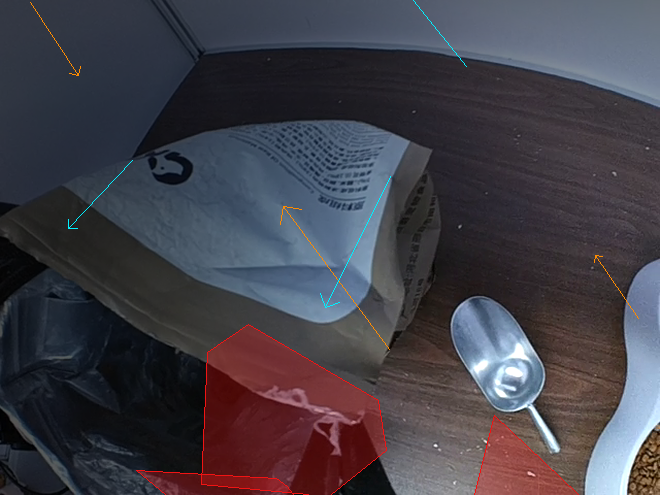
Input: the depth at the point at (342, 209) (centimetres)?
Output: roughly 12.9 centimeters
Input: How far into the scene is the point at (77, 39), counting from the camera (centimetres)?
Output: roughly 43.4 centimeters
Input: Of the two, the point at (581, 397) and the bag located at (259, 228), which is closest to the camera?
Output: the bag located at (259, 228)
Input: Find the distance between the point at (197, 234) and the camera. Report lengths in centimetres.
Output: roughly 10.2 centimeters
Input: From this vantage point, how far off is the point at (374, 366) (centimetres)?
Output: roughly 9.8 centimeters
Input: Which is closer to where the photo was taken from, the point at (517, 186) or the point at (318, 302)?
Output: the point at (318, 302)
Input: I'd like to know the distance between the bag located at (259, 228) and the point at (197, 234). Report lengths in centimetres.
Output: roughly 2.1 centimeters
